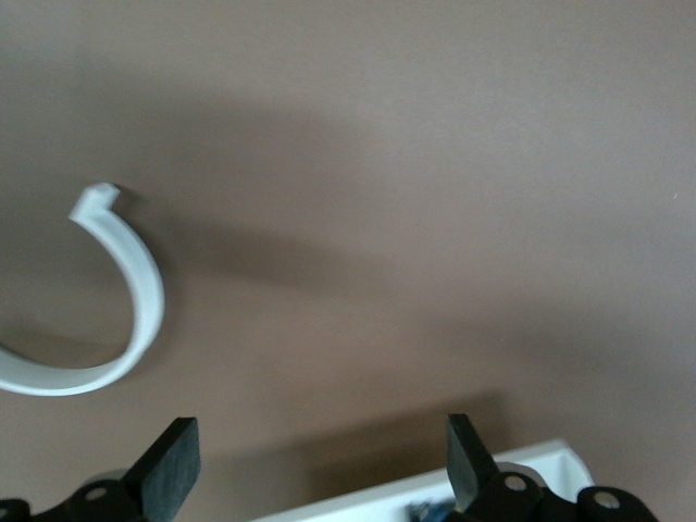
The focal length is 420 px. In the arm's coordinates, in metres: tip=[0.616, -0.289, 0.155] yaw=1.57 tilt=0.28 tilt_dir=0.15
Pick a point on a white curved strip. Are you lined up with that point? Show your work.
White curved strip: at (23, 375)
Spot straight below the gripper: (327, 270)
Gap right in the picture ≈ -0.238 m
Gap up in the picture ≈ -0.073 m
Picture right, in the arm's axes = (cos(yaw), sin(yaw)) = (cos(1.57), sin(1.57)) = (0.001, 1.000)
Picture up, in the arm's axes = (-sin(yaw), cos(yaw)) = (-1.000, 0.001)
Move = gap right × picture right + gap up × picture up = -0.238 × (0.001, 1.000) + (-0.073) × (-1.000, 0.001) = (0.073, -0.238) m
New position = tip + move = (0.616, -0.289) + (0.073, -0.238) = (0.689, -0.527) m
Distance to move = √(0.073² + (-0.238)²) = 0.249 m
Lined up (within 0.02 m)? 0.249 ≥ 0.02, so no
